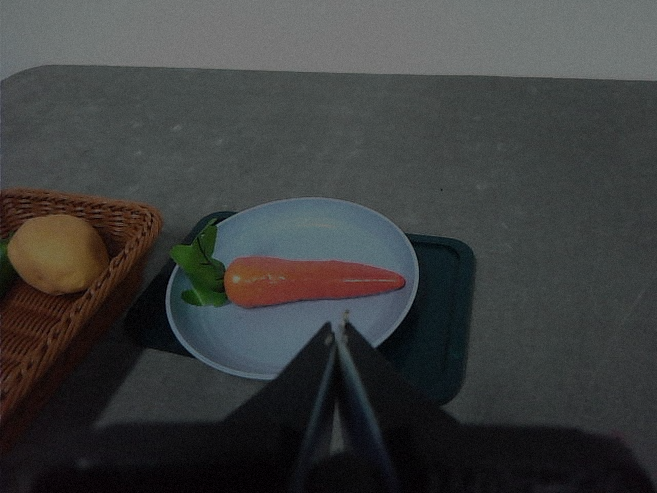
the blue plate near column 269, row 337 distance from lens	353 mm
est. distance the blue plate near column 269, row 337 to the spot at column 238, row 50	571 mm
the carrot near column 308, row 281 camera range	358 mm
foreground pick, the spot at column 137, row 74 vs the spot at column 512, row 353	the spot at column 512, row 353
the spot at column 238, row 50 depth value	758 mm
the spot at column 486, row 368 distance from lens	329 mm
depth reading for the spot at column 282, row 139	599 mm
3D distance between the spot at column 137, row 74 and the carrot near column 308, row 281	645 mm
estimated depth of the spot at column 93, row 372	352 mm
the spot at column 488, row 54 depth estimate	660 mm
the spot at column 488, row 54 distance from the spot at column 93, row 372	623 mm
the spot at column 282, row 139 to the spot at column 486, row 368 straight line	393 mm
